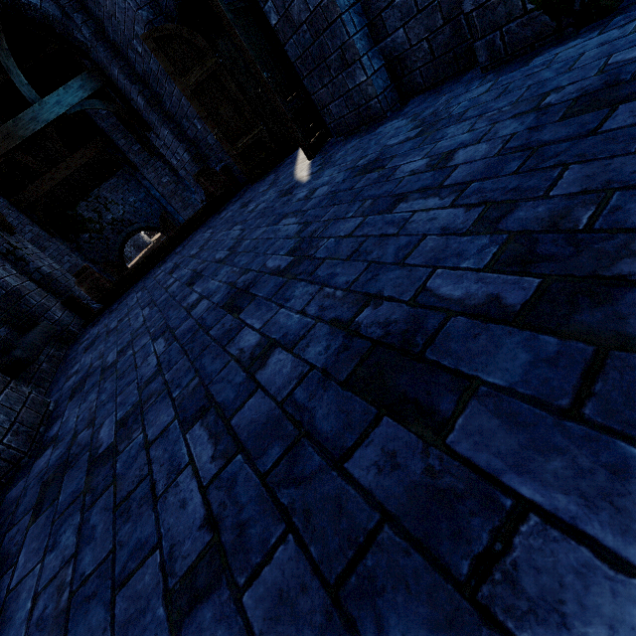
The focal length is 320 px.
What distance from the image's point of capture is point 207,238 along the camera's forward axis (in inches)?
195

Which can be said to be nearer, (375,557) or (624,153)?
(375,557)

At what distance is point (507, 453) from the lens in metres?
0.64

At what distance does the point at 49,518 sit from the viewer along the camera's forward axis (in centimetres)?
157

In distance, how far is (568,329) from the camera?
742 millimetres

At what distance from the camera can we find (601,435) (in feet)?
1.89

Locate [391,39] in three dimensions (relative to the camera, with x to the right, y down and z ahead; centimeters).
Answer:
(71, -271, 309)

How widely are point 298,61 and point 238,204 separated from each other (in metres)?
2.48

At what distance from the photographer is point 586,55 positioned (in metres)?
1.69

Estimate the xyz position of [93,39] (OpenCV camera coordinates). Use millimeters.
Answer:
(-4971, -6184, 7055)

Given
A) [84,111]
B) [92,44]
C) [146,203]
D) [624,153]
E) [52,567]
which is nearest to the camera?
[624,153]

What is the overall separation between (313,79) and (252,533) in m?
4.41

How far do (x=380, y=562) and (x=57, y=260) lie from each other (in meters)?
15.8

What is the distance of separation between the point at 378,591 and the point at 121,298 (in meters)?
6.48

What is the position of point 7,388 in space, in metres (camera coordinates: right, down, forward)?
(-2.75, 0.62, 2.82)

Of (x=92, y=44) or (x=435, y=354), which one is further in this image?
(x=92, y=44)

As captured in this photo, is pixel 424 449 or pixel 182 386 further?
pixel 182 386

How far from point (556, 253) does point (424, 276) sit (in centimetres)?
40

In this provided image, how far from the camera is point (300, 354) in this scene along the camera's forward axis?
1.30 m

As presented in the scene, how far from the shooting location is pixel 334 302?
4.69 ft

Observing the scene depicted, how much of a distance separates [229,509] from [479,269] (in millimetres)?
1087

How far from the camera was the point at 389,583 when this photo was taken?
0.60 metres

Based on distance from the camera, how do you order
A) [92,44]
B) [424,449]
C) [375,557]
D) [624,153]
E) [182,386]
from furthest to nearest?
1. [92,44]
2. [182,386]
3. [624,153]
4. [424,449]
5. [375,557]
